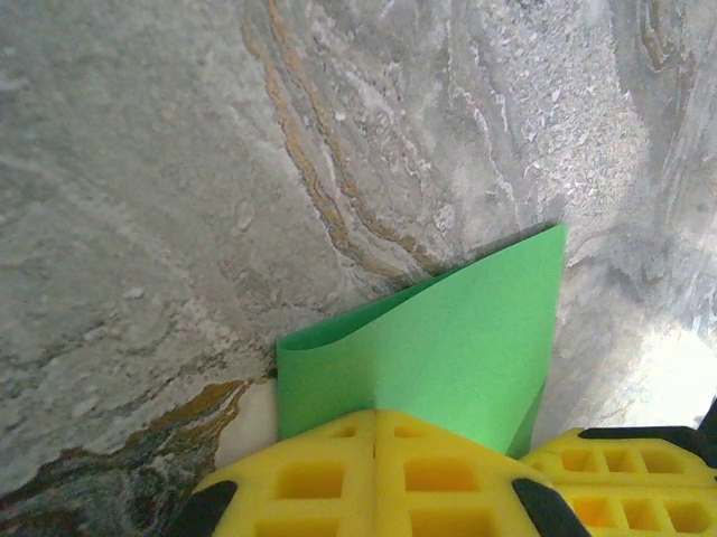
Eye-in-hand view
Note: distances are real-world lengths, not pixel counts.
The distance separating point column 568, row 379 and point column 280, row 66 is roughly 6.2 in.
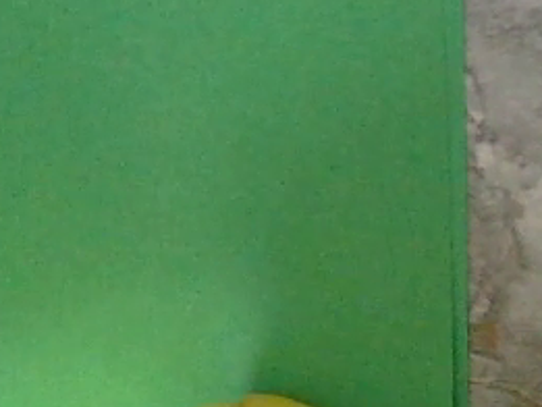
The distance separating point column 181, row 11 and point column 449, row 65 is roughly 1.1 in.
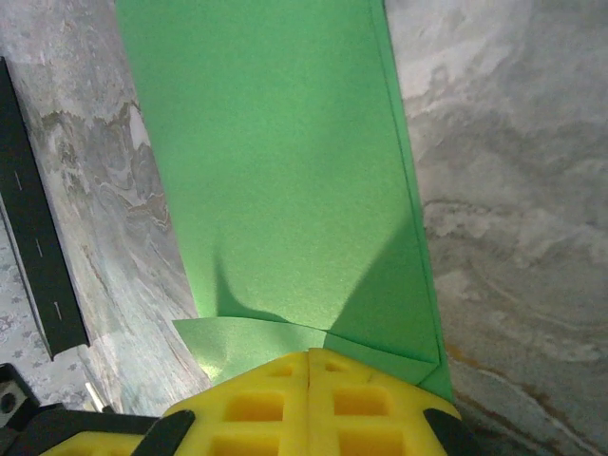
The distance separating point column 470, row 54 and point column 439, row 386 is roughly 2.2 in.
